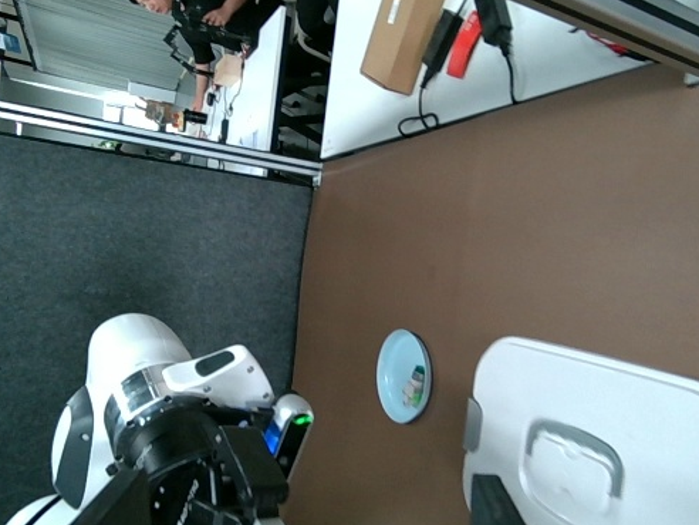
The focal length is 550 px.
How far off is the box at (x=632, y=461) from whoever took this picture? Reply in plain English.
The distance from the camera to the box at (x=632, y=461) is 47.8 cm.
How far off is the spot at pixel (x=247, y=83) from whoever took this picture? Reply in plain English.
The distance from the camera to the spot at pixel (x=247, y=83) is 263.6 cm.
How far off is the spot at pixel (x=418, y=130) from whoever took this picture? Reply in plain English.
The distance from the camera to the spot at pixel (x=418, y=130) is 117.3 cm.
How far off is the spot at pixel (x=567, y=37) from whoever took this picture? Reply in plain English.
The distance from the camera to the spot at pixel (x=567, y=37) is 82.3 cm.
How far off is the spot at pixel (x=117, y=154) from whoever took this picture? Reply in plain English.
The distance from the camera to the spot at pixel (x=117, y=154) is 149.5 cm.
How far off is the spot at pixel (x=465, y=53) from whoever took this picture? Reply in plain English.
The distance from the camera to the spot at pixel (x=465, y=53) is 103.9 cm.
